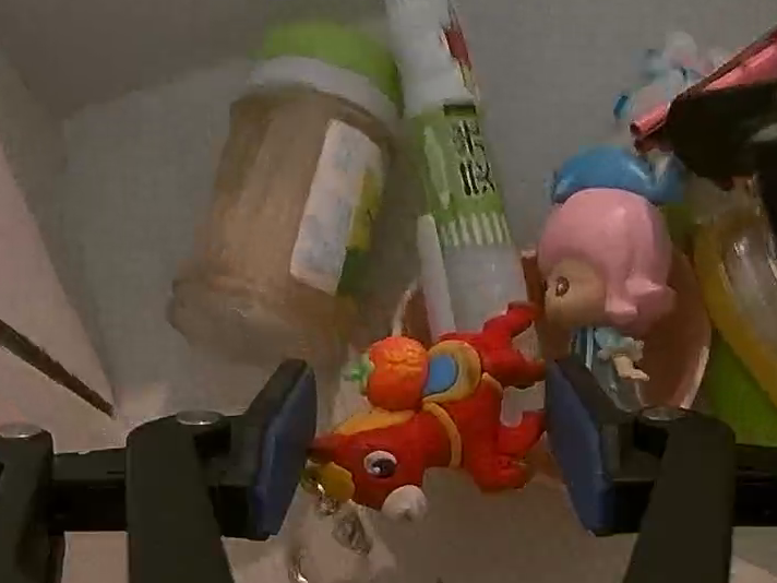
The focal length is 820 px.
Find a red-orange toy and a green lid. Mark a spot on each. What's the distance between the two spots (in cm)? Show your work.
Red-orange toy: pixel (435, 399), depth ≈ 13.2 cm
Green lid: pixel (350, 48), depth ≈ 20.2 cm
Gap in the image plane ≈ 7.2 cm
Depth gap = 20.2 - 13.2 = 7.0 cm
Total distance = sqrt(gap in the image plane^2 + depth gap^2) = sqrt(7.2^2 + 7.0^2) = 10.0 cm
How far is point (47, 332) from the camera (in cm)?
16.6
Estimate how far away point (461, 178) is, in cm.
18.7
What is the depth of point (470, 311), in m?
0.17
